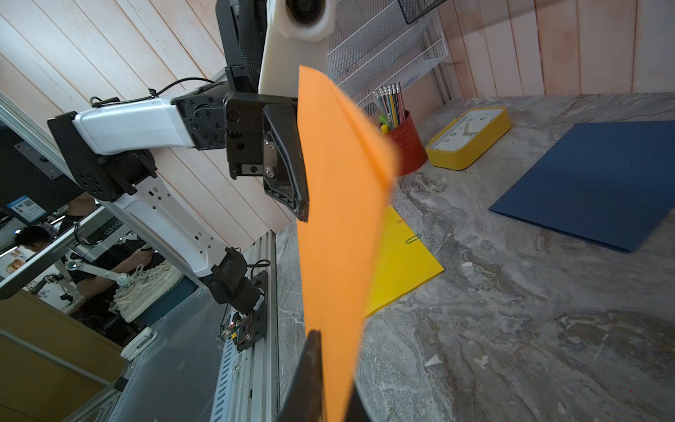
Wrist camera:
The distance separating the dark blue sheet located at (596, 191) from the fingertips is 41.1 centimeters.
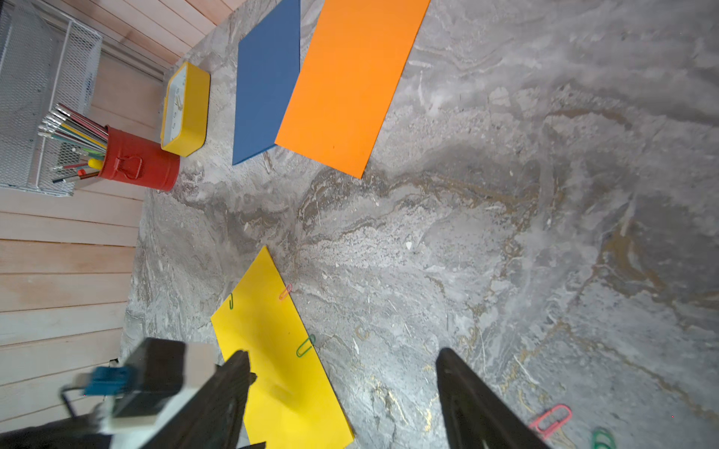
The distance separating the pink paperclip located at (545, 434) from the fingertips is 14.7 centimeters.
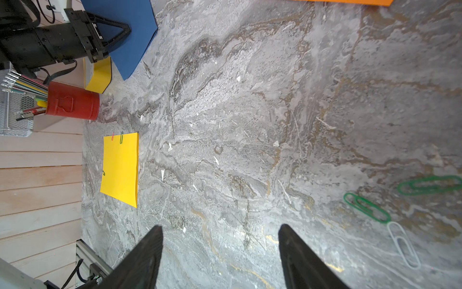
The distance separating the white clip located at (405, 238) from the fingertips is 12.6 centimeters.
